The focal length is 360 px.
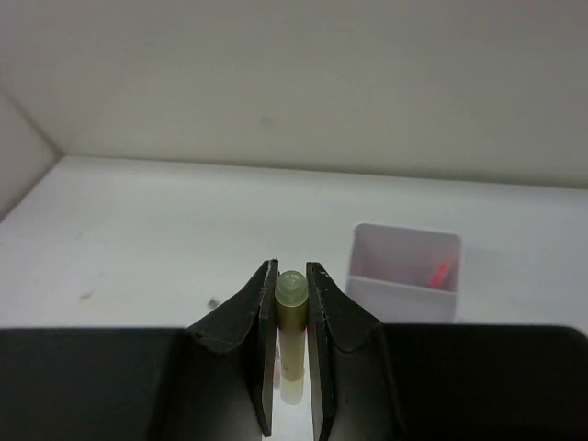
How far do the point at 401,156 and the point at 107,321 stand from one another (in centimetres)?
46.9

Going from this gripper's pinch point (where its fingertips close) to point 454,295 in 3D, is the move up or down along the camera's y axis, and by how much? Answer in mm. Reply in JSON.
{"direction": "down", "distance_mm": 42}

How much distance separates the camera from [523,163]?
487 millimetres

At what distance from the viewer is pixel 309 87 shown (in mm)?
487

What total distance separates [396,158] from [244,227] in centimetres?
24.8

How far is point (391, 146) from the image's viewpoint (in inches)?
20.67

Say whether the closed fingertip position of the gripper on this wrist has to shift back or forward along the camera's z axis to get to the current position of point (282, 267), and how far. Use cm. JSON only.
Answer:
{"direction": "forward", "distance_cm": 33.1}

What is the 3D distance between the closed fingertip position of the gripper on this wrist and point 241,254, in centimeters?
36.7

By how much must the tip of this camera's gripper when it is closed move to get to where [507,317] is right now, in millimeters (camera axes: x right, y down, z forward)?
(233, 85, 237)

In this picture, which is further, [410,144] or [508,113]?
[410,144]

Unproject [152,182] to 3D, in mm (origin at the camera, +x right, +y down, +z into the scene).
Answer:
(-251, -66, 654)

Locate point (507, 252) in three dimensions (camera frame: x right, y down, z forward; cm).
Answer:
(26.3, 4.0, 43.5)

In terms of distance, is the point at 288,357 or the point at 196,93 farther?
the point at 196,93

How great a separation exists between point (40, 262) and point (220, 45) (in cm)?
43.8

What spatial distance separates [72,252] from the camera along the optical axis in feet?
1.879

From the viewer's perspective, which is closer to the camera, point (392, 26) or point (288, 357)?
point (288, 357)

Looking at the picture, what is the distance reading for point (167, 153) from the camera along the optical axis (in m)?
0.680

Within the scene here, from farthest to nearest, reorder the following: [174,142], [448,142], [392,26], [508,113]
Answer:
[174,142] → [448,142] → [508,113] → [392,26]

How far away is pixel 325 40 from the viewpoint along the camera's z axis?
431mm

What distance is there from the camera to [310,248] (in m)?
0.493

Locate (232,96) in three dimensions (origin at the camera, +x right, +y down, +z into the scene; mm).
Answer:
(-85, -181, 533)

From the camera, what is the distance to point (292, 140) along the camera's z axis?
0.568m

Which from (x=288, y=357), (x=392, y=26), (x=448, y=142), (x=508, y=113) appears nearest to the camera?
(x=288, y=357)

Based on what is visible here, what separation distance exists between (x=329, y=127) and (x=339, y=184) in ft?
0.291

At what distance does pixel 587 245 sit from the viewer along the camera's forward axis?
0.421 meters

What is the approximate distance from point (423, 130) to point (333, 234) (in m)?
0.186

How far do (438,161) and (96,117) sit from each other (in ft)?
1.945
